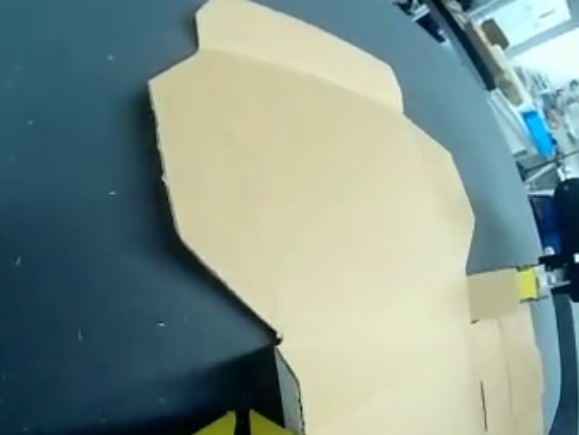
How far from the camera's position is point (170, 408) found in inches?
3.77

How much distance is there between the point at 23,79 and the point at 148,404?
0.12 metres

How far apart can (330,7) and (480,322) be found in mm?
303

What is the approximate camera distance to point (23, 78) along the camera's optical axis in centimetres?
10.2

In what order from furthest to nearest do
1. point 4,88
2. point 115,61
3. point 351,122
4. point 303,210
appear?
1. point 351,122
2. point 303,210
3. point 115,61
4. point 4,88

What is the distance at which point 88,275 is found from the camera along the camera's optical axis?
0.10 meters

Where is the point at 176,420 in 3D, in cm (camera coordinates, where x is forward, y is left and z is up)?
(9.5, 3.4, -6.2)

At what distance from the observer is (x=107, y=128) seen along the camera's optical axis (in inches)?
4.62

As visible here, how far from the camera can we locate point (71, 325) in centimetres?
8.7

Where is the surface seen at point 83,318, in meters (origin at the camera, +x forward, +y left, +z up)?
(0.090, 0.060, -0.028)

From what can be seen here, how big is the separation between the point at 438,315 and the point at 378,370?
7.8cm

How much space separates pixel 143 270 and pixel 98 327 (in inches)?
0.93

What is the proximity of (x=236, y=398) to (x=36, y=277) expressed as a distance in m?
0.08

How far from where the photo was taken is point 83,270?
95 mm

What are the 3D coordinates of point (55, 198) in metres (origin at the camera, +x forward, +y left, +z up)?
(0.097, 0.072, 0.009)

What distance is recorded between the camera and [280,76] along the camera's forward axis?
196 millimetres

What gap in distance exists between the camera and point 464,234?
11.10 inches

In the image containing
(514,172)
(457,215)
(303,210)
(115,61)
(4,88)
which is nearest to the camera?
(4,88)

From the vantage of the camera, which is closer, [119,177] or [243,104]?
[119,177]

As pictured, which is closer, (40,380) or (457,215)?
(40,380)

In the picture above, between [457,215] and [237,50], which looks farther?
[457,215]

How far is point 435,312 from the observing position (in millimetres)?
216

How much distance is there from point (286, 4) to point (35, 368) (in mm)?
276
